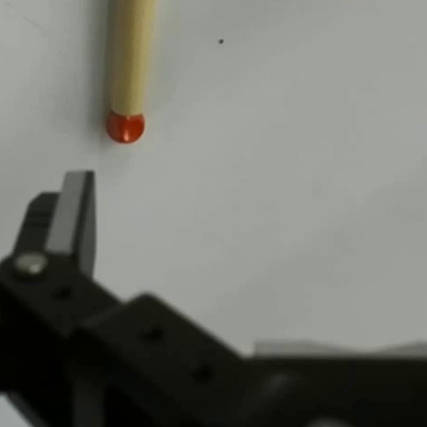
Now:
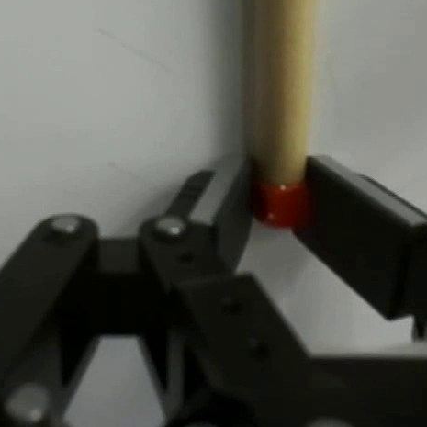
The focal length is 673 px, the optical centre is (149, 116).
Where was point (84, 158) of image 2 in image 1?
out of view
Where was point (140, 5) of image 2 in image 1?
out of view
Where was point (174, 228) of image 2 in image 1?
on the gripper
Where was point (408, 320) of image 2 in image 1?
on the gripper
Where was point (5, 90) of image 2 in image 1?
out of view
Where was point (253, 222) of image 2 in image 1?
on the gripper
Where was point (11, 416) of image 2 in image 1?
on the gripper
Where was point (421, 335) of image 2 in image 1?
on the gripper
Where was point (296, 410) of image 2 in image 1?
on the gripper
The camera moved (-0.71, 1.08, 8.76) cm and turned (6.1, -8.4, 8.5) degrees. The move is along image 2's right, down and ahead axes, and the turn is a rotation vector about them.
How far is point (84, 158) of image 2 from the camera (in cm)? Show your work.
Match in image 1: out of view, so can't triangulate
Depth by eye ≈ 16.4 cm
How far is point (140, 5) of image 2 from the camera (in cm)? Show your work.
Match in image 1: out of view, so can't triangulate
Depth by eye ≈ 15.4 cm
